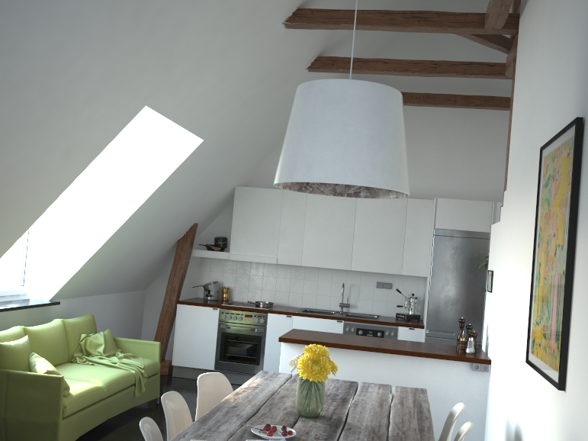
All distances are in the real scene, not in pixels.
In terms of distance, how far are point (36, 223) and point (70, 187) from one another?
0.49 metres

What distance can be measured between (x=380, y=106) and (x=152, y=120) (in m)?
2.80

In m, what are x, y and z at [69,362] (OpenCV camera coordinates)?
(-2.07, 1.30, 6.19)

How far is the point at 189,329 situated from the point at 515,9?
4.92 m

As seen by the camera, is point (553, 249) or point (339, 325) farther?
point (339, 325)

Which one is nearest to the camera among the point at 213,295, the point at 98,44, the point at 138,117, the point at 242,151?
the point at 98,44

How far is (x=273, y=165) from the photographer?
28.7ft

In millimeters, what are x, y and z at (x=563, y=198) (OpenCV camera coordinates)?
(1231, -99, 3099)

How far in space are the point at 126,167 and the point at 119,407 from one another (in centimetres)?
221

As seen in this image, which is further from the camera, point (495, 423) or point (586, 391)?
point (495, 423)

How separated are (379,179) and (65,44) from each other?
1.87 m

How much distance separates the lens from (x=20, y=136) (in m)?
4.02

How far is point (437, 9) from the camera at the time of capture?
8.45m

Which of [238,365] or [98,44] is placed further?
[238,365]

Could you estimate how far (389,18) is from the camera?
5476mm

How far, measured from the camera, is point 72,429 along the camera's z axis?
16.2 ft

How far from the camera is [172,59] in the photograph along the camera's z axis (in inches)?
185

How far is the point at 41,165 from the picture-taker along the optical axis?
175 inches

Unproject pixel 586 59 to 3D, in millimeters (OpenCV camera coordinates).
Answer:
(1292, -708, 3002)

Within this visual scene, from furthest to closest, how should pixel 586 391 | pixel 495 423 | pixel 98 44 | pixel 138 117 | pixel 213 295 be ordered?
1. pixel 213 295
2. pixel 138 117
3. pixel 495 423
4. pixel 98 44
5. pixel 586 391

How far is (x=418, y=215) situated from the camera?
795cm

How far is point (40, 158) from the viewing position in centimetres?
437

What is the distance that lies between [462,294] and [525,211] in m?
3.39
